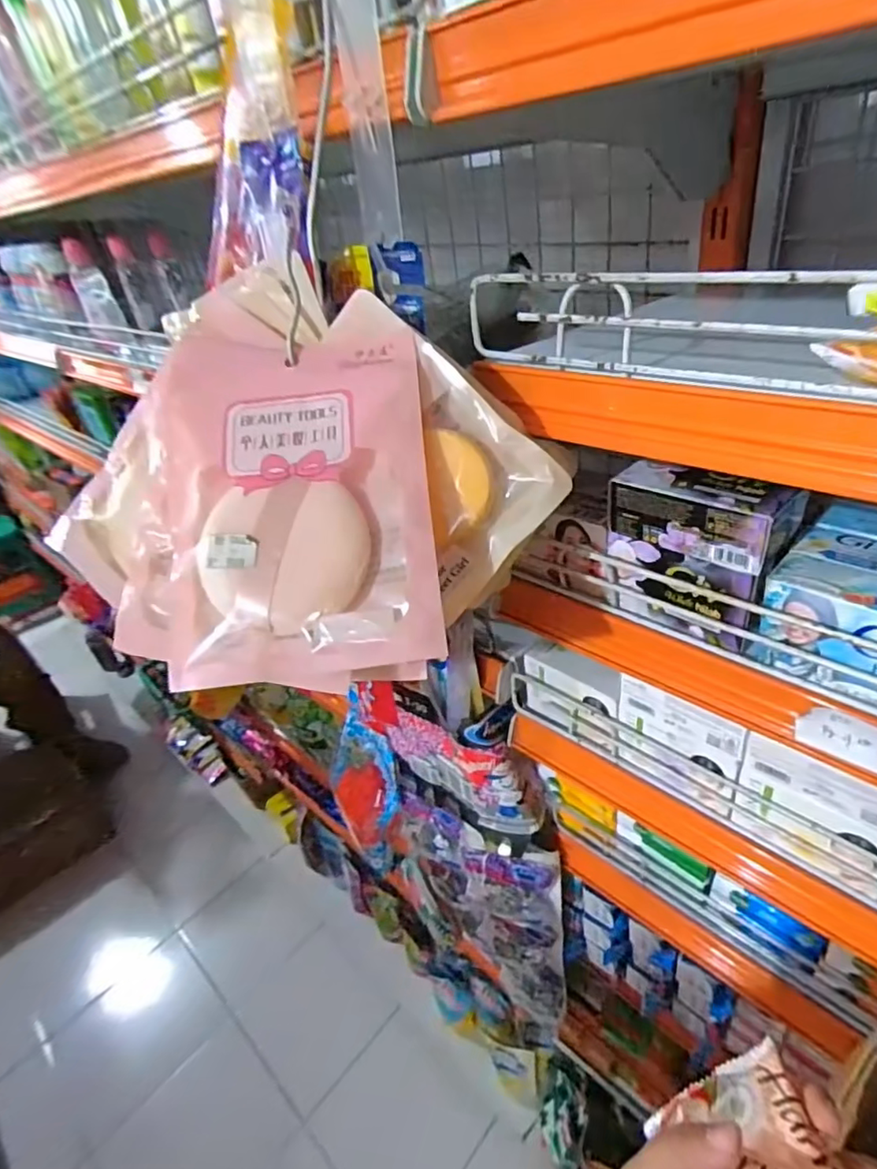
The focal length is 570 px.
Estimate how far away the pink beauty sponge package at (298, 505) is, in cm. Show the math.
Edge pixels: (305, 347), (305, 690)
Real size ~ 16.5 cm
Size in the image = 690 - 347 = 343 px
Depth = focal length * real size / size in the image = 570 * 16.5 / 343 = 27.4 cm
